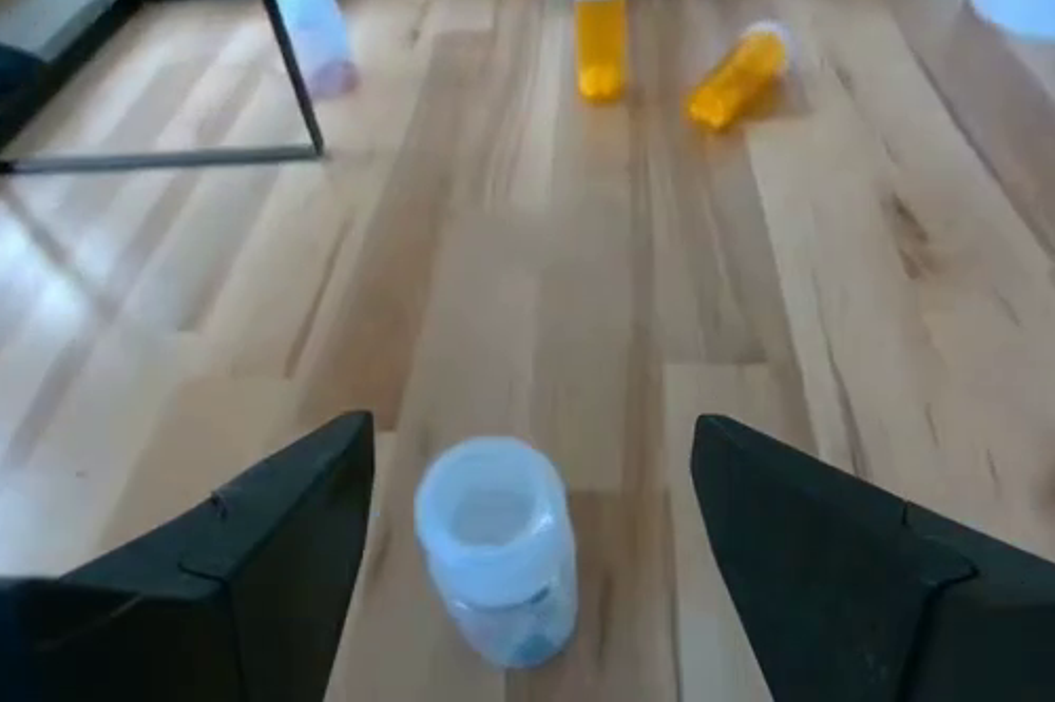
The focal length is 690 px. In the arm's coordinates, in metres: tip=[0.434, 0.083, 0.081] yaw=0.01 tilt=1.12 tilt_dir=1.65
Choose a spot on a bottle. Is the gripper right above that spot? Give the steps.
Bottle: at (492, 544)
Spot straight below the gripper: (580, 657)
Gap right in the picture ≈ -0.016 m
Gap up in the picture ≈ 0.007 m
Picture right, in the arm's axes = (cos(yaw), sin(yaw)) = (cos(0.01), sin(0.01)) = (1.000, 0.010)
Picture up, in the arm's axes = (-sin(yaw), cos(yaw)) = (-0.010, 1.000)
Move = gap right × picture right + gap up × picture up = -0.016 × (1.000, 0.010) + 0.007 × (-0.010, 1.000) = (-0.016, 0.007) m
New position = tip + move = (0.434, 0.083) + (-0.016, 0.007) = (0.418, 0.090) m
Distance to move = √((-0.016)² + 0.007²) = 0.017 m
Lined up (within 0.02 m)? 0.017 < 0.02, so yes
